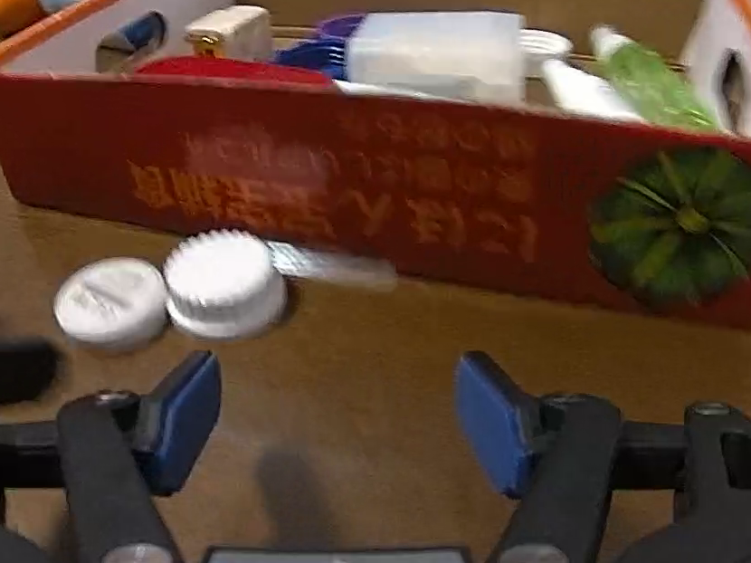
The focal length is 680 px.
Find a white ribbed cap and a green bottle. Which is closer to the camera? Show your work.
White ribbed cap: pixel (223, 281), depth ≈ 21.4 cm
Green bottle: pixel (645, 81), depth ≈ 28.9 cm
Compare the depths: 21.4 < 28.9
Closer to the camera: white ribbed cap
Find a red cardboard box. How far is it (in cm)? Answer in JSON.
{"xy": [535, 200], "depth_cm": 19.4}
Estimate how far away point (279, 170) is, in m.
0.22
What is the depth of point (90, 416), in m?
0.09
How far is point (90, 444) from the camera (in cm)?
8.0
